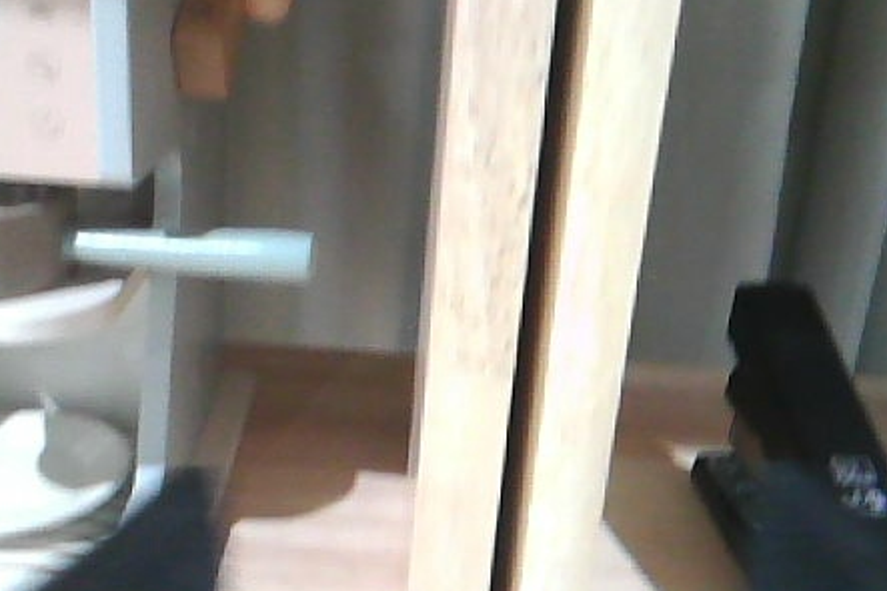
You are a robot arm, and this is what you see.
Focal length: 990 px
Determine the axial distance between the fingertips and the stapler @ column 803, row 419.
203 millimeters
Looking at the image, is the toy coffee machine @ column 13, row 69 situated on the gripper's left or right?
Left
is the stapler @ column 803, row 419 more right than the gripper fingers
Yes
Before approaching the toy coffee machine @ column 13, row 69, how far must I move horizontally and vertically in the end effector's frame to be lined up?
122 millimeters to the left, 27 millimeters up
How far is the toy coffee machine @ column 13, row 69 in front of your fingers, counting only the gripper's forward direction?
167 millimeters
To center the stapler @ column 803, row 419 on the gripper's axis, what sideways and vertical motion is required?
115 millimeters to the right, 102 millimeters down
